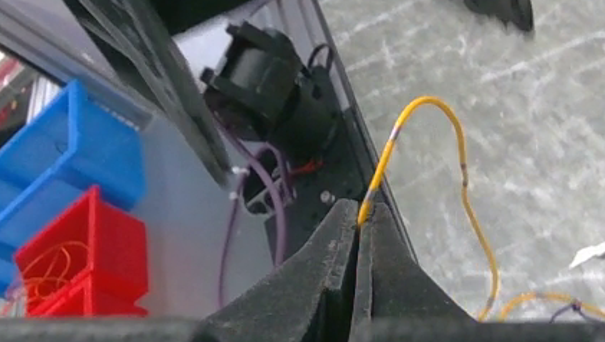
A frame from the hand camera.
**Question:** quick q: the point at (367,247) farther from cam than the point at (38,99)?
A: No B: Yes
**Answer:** A

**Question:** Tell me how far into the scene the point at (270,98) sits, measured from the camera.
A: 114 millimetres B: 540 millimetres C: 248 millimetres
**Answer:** B

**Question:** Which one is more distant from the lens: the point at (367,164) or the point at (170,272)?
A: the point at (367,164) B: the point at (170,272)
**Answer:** B

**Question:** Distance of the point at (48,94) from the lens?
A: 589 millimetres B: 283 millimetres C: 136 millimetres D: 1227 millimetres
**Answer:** D

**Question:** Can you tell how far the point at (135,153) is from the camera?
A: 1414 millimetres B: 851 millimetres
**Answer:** B

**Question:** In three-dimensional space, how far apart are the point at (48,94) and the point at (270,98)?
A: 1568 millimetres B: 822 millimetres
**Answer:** B

